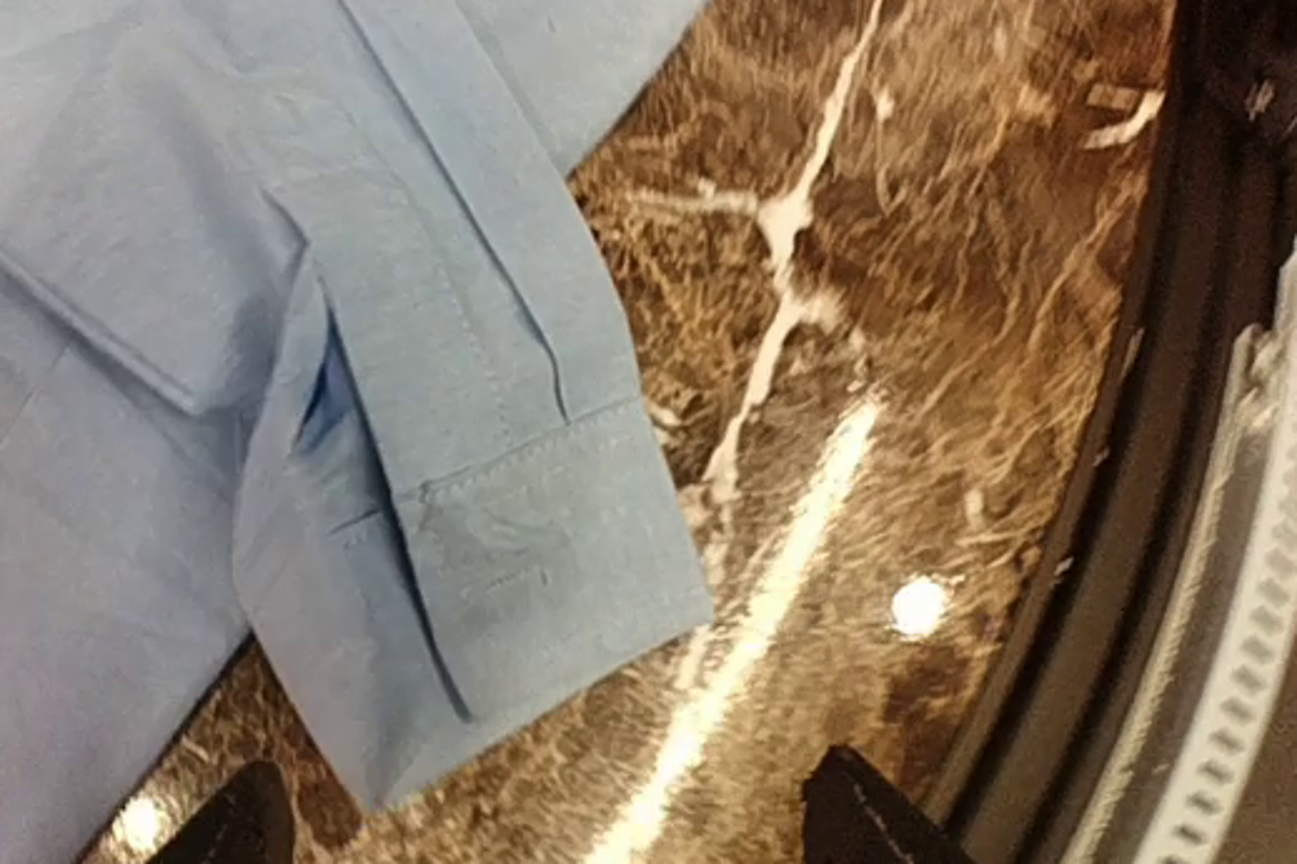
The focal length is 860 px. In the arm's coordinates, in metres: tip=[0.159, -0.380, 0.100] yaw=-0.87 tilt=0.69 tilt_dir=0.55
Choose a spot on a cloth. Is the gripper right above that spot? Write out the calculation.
Cloth: pixel (189, 311)
Where the gripper would land: (501, 700)
Offset right in the image ≈ -0.072 m
Offset up in the image ≈ 0.085 m
Image right, in the arm's axes = (cos(yaw), sin(yaw)) = (cos(-0.87), sin(-0.87)) = (0.645, -0.764)
Image up, in the arm's axes = (-sin(yaw), cos(yaw)) = (0.764, 0.645)
Move = offset right * image right + offset up * image up = -0.072 * (0.645, -0.764) + 0.085 * (0.764, 0.645) = (0.019, 0.110) m
Goal = tip + move = (0.159, -0.380) + (0.019, 0.110) = (0.178, -0.270) m
Distance to move = sqrt(0.019^2 + 0.110^2) = 0.112 m
Lined up (within 0.02 m)? 0.112 >= 0.02, so no
